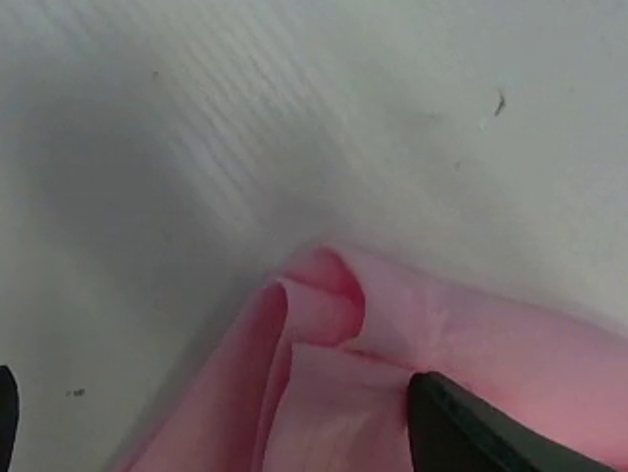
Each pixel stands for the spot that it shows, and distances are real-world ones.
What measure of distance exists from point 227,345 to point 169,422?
0.073 feet

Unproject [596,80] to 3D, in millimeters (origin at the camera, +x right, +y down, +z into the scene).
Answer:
(61, -33, 173)

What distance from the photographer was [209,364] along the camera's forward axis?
0.166 metres

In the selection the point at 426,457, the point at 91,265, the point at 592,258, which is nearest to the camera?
the point at 426,457

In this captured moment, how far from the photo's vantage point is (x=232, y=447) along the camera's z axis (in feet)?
0.557

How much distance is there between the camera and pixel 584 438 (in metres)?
0.183

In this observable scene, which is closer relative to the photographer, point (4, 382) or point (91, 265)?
point (4, 382)

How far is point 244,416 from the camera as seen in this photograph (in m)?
0.169

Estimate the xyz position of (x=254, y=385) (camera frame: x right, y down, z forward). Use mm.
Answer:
(-13, 34, 168)

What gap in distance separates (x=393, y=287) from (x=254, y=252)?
0.031 m

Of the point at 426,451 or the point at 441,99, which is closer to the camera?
the point at 426,451

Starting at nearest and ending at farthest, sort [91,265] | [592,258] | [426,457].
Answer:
[426,457], [91,265], [592,258]

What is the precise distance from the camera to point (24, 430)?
0.526 ft

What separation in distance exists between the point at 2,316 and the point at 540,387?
4.79 inches

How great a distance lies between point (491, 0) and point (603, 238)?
0.198 ft

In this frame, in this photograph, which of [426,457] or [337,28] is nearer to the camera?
[426,457]

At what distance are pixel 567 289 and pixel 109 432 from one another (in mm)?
111

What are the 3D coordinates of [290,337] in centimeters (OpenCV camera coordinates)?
(-0.5, 2.2, 16.1)

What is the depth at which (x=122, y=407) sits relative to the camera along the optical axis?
164 mm

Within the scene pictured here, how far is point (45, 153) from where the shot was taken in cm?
15.0

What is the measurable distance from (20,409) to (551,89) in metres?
0.135

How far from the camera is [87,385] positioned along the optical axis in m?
0.161

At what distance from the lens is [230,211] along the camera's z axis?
0.528ft
